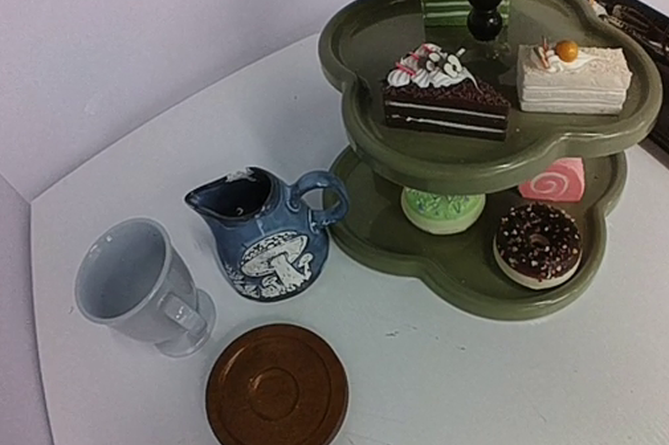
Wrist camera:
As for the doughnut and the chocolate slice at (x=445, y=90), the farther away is the doughnut.
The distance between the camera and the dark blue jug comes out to 12.3 in.
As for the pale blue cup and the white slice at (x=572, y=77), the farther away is the pale blue cup.
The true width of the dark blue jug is 4.4 in.
